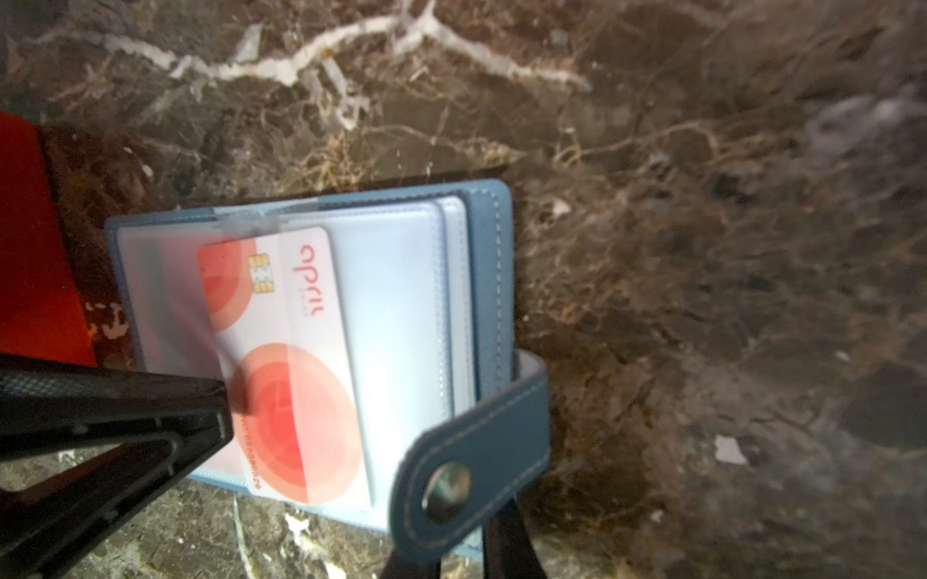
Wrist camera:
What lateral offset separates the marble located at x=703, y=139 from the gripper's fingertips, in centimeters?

right: 5.4

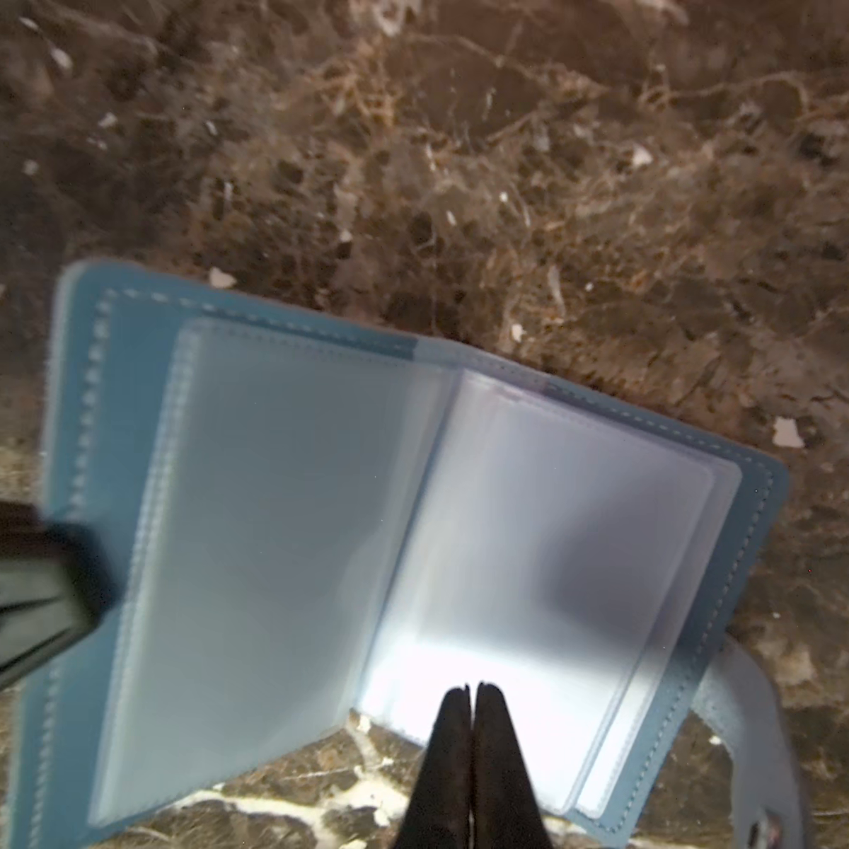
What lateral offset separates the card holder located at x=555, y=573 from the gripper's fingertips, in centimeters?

right: 2.4

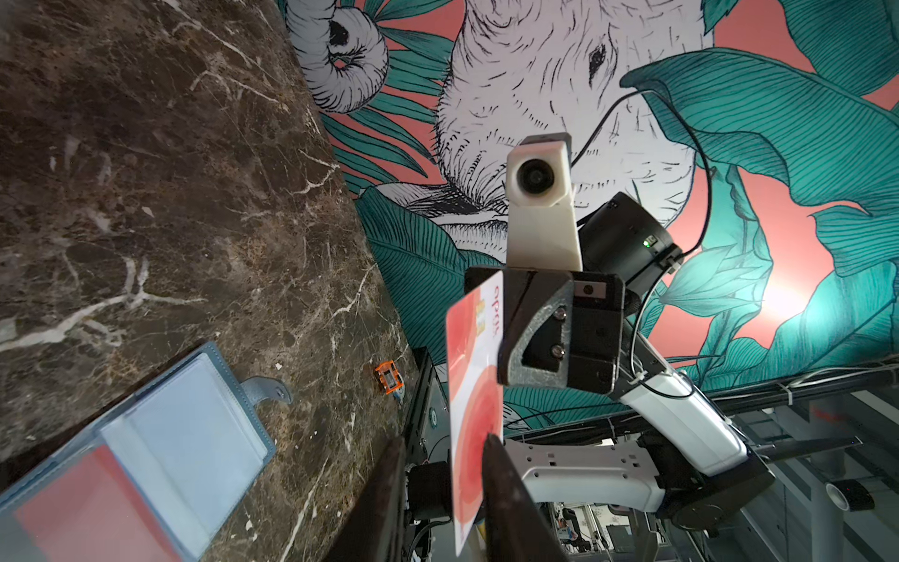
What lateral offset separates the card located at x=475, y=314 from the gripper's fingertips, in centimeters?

right: 1.3

